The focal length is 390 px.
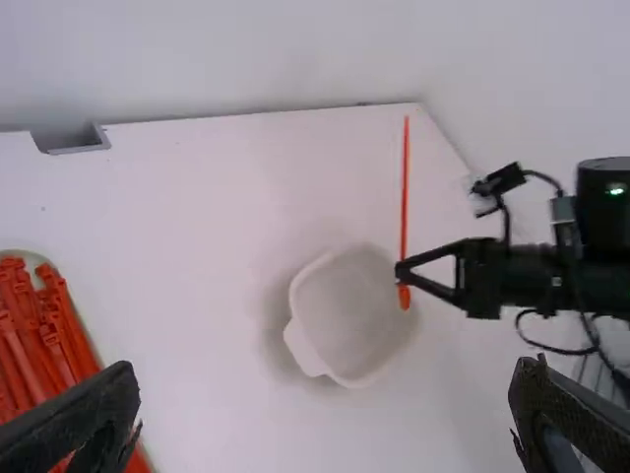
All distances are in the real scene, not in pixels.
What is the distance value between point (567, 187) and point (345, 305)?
619 mm

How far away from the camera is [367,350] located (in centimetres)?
47.4

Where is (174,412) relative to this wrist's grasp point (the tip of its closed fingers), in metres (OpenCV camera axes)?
(-0.127, 0.112, 0.230)

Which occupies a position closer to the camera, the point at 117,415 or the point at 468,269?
the point at 117,415

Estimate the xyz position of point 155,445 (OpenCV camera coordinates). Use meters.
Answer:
(-0.135, 0.165, 0.306)

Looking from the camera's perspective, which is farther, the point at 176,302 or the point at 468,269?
the point at 176,302

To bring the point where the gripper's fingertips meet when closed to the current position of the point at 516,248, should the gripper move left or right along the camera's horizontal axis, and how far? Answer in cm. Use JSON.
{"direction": "right", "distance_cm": 16.9}

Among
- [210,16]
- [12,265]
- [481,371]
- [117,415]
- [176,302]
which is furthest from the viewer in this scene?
[481,371]

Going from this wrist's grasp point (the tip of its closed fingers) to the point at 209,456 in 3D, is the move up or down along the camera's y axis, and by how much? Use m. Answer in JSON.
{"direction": "down", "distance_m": 0.149}

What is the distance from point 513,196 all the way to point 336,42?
568 millimetres

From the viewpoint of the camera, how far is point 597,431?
6.5 cm

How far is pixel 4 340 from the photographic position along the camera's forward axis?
0.276 m

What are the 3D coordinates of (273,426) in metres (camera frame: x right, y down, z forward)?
(-0.048, 0.178, 0.366)

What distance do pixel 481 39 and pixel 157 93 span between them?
0.719 m

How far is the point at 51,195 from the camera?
35.4 cm

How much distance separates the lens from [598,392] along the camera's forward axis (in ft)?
2.342

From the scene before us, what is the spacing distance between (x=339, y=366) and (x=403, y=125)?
592mm

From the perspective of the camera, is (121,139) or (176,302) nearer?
(176,302)

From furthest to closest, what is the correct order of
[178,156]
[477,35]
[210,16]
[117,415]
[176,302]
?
[477,35]
[178,156]
[210,16]
[176,302]
[117,415]

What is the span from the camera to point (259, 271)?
445 mm

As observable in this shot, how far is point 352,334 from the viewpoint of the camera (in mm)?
475

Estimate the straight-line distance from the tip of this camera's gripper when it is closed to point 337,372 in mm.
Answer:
358

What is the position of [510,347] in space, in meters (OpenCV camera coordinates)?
(0.324, 0.186, 0.663)

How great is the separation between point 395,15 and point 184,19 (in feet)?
1.148

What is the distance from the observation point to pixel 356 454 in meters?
0.400

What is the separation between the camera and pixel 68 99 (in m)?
0.391

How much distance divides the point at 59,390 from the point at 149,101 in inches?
12.98
